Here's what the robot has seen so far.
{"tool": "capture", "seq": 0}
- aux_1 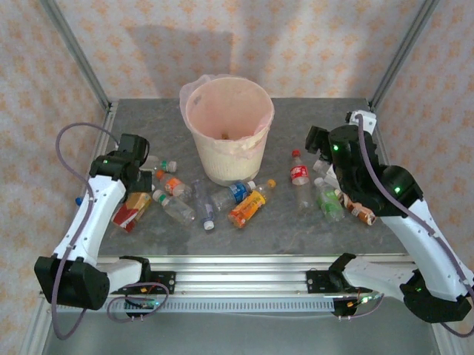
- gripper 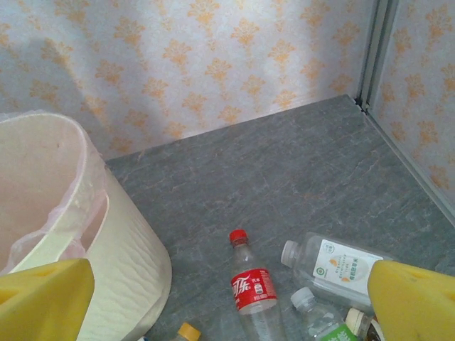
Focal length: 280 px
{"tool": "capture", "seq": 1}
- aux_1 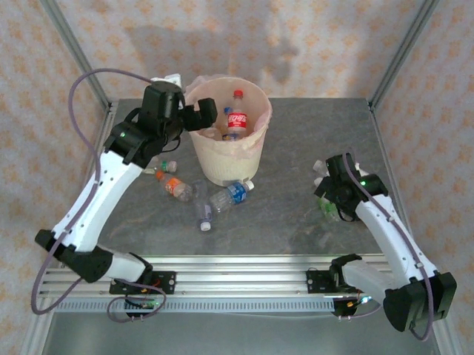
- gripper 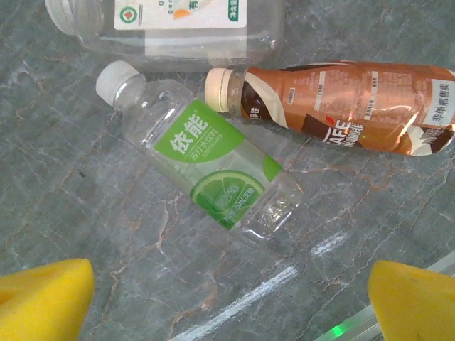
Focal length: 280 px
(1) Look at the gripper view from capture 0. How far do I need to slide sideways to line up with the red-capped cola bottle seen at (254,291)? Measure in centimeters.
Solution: right by 3.3
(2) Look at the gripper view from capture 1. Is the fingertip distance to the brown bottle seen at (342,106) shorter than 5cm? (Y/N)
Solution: N
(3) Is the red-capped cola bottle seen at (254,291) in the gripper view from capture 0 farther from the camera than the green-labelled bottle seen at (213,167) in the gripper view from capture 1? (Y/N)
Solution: Y
